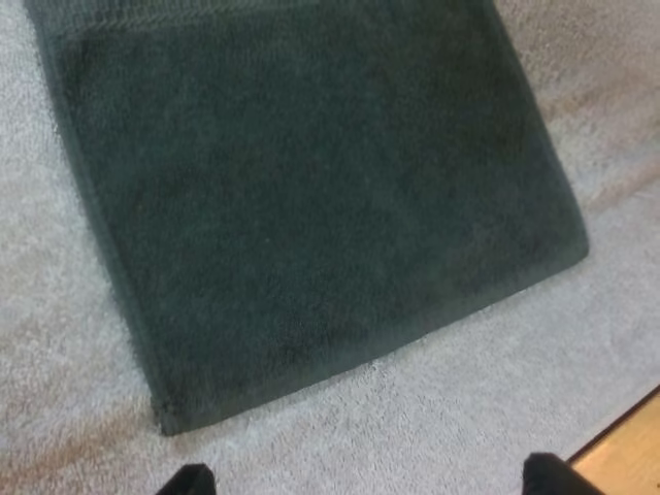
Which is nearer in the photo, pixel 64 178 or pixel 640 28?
pixel 64 178

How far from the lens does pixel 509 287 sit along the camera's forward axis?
41.6cm

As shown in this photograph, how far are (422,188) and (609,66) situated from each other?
203mm

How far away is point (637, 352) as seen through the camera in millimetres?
451

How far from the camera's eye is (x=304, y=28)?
0.39 metres

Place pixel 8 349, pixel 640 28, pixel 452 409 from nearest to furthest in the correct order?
pixel 8 349 → pixel 452 409 → pixel 640 28

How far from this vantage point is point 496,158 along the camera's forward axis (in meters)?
0.43

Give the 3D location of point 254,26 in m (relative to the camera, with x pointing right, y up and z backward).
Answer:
(-0.054, 0.141, -0.383)

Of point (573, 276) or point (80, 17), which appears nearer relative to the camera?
point (80, 17)

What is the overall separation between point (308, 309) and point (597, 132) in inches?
10.50

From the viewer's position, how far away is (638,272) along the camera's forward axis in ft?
1.52

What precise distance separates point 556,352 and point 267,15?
0.29 metres

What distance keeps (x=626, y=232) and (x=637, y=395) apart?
11.7 centimetres

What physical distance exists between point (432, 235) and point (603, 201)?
150mm

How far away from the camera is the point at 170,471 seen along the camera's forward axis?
1.066 feet

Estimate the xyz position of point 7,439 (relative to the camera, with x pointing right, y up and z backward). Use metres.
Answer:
(-0.161, -0.087, -0.302)

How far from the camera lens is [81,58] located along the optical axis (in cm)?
34.5

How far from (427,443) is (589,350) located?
0.460 feet

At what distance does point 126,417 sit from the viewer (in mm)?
322

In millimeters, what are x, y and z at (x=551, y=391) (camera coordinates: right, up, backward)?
(137, -88, -418)

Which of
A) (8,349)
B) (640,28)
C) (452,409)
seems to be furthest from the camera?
(640,28)

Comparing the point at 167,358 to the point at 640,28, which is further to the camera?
the point at 640,28

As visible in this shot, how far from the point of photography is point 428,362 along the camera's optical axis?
15.35 inches
